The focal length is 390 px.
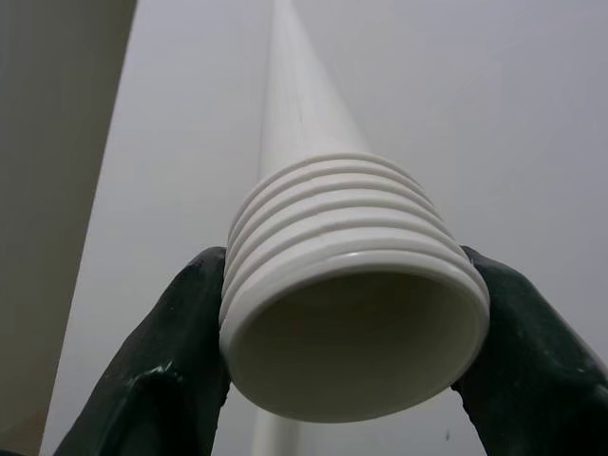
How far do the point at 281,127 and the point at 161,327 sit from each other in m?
0.060

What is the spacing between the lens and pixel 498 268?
0.073 m

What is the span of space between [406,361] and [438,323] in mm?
11

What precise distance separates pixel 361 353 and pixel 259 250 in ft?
0.117

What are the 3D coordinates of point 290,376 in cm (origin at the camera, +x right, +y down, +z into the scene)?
(-0.3, 3.1, 7.6)

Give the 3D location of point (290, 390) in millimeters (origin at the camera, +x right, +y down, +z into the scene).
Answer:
(-3, 33, 75)

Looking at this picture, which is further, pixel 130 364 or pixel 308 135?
pixel 308 135

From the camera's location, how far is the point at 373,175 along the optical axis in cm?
7.1

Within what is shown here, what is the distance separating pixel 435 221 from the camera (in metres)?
0.068

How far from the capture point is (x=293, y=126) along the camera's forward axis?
0.325 feet

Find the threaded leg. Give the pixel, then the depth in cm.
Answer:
(333,313), 8.7 cm

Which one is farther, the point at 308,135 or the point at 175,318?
the point at 308,135

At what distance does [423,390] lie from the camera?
7.3cm

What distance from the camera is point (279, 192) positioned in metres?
0.070

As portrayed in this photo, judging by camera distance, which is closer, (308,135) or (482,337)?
(482,337)

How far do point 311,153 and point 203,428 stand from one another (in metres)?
0.057

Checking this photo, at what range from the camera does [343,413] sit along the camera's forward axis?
7.6cm

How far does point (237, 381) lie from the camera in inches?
2.69
